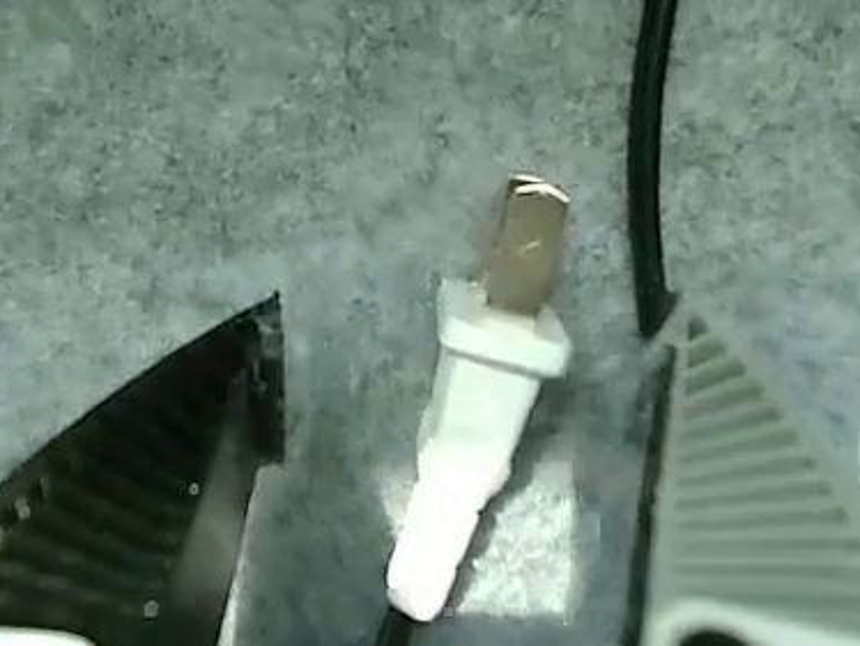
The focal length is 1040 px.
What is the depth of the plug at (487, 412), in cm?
13.6
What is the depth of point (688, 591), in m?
0.081
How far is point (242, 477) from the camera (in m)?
0.113
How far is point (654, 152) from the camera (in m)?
0.130
